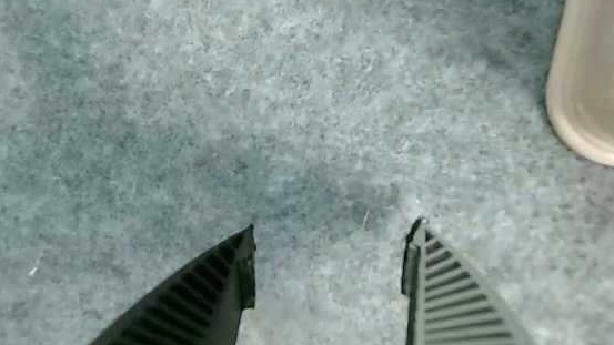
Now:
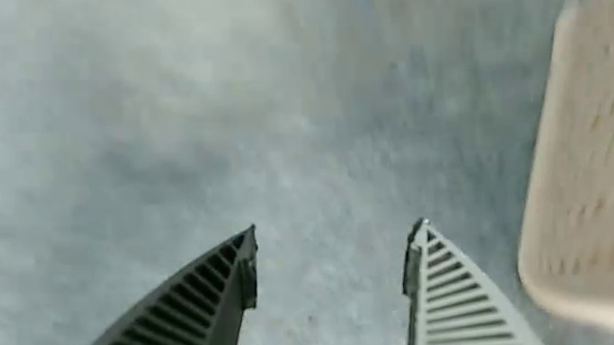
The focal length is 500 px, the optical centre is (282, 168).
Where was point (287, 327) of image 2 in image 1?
[175, 216]
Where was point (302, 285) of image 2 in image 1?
[196, 149]
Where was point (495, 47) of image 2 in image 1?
out of view
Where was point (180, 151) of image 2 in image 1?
out of view
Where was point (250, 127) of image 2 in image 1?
out of view
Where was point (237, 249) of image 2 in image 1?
on the gripper
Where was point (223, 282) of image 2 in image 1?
on the gripper
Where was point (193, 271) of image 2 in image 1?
on the gripper
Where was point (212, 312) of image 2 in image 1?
on the gripper
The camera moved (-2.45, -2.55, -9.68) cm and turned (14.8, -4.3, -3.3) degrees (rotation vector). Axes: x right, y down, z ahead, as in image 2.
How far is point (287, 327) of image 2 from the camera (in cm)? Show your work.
Match in image 1: (175, 216)
Lens distortion: small
With the camera's turn undone = (175, 216) rotated by (-14.8, 4.3, 3.3) degrees = (202, 345)
Shift in x = 202 - 287 = -85 px
Pixels from centre = 202 - 282 = -80 px
Depth = (focal length * move right - pixels from centre * move ahead) / shift = (500 * (-2.45) - (-80) * (-9.68)) / (-85) = (-1225 - 774.4) / (-85) = -1999.4 / (-85) = 23.5 cm
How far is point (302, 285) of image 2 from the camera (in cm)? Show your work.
Match in image 1: (196, 149)
Lens distortion: small
With the camera's turn undone = (196, 149) rotated by (-14.8, 4.3, 3.3) degrees = (230, 276)
Shift in x = 230 - 302 = -72 px
Pixels from centre = 230 - 282 = -52 px
Depth = (focal length * move right - pixels from centre * move ahead) / shift = (500 * (-2.45) - (-52) * (-9.68)) / (-72) = (-1225 - 503.36) / (-72) = -1728.36 / (-72) = 24.0 cm
